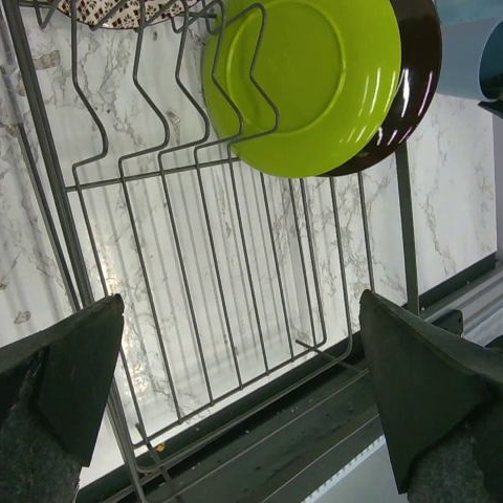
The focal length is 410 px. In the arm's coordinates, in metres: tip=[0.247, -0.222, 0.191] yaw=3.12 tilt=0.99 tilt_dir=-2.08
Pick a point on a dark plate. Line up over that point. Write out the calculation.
Dark plate: at (417, 16)
Spot straight below the gripper: (97, 270)
Gap right in the picture ~ 0.166 m
Gap up in the picture ~ 0.167 m
Picture right, in the arm's axes = (cos(yaw), sin(yaw)) = (cos(3.12), sin(3.12)) = (-1.000, 0.022)
Picture up, in the arm's axes = (-sin(yaw), cos(yaw)) = (-0.022, -1.000)
Move = gap right * picture right + gap up * picture up = 0.166 * (-1.000, 0.022) + 0.167 * (-0.022, -1.000) = (-0.170, -0.163) m
New position = tip + move = (0.247, -0.222) + (-0.170, -0.163) = (0.077, -0.385) m
Length of the move = sqrt((-0.170)**2 + (-0.163)**2) = 0.236 m
Lined up before moving (within 0.02 m)? 0.236 >= 0.02, so no
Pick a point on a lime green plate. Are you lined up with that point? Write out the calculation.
Lime green plate: at (328, 57)
Spot straight below the gripper: (97, 270)
Gap right in the picture ~ 0.116 m
Gap up in the picture ~ 0.139 m
Picture right, in the arm's axes = (cos(yaw), sin(yaw)) = (cos(3.12), sin(3.12)) = (-1.000, 0.022)
Picture up, in the arm's axes = (-sin(yaw), cos(yaw)) = (-0.022, -1.000)
Move = gap right * picture right + gap up * picture up = 0.116 * (-1.000, 0.022) + 0.139 * (-0.022, -1.000) = (-0.119, -0.136) m
New position = tip + move = (0.247, -0.222) + (-0.119, -0.136) = (0.128, -0.358) m
Length of the move = sqrt((-0.119)**2 + (-0.136)**2) = 0.181 m
Lined up (within 0.02 m)? 0.181 >= 0.02, so no
